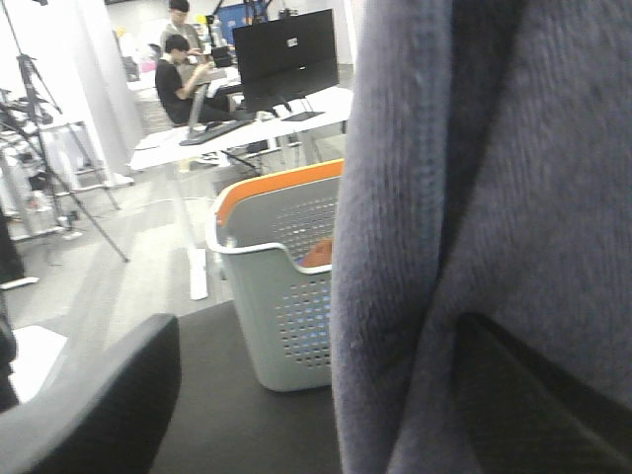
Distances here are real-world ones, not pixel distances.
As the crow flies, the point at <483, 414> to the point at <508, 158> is 0.05 m.
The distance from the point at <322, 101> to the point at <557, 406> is 2.42 m.
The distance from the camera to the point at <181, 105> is 3.72 m.
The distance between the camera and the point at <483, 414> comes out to 0.10 m.
